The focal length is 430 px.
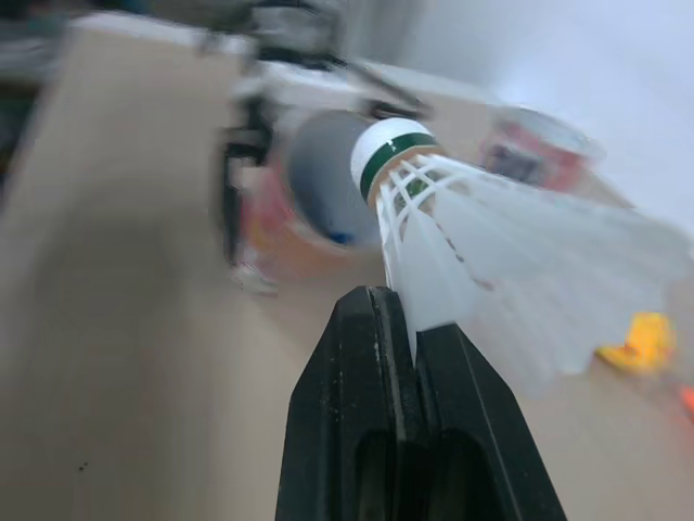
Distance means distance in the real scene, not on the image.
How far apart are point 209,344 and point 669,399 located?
0.346 m

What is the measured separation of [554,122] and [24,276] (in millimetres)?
381

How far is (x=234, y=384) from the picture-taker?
0.242m

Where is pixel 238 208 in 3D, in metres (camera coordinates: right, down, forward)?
(-0.070, -0.032, 0.265)

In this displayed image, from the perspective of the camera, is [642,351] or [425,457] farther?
[642,351]

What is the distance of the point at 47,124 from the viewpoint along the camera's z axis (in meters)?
0.388

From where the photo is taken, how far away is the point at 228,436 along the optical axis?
21.9 centimetres

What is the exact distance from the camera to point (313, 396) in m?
0.063

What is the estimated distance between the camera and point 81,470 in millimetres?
190

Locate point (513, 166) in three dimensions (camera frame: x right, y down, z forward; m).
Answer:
(0.119, -0.068, 0.308)

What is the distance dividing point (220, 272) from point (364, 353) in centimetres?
25.6

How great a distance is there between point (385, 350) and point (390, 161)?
6.0 cm

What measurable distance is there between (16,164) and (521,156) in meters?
0.392

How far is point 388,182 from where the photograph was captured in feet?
0.346

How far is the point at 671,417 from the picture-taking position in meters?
0.314

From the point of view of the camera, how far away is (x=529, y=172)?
0.305 m

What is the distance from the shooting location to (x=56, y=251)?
282mm

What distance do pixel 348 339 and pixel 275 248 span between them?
0.190 meters

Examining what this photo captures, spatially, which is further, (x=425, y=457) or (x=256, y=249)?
(x=256, y=249)

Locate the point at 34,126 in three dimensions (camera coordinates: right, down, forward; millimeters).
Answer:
(-286, -121, 381)
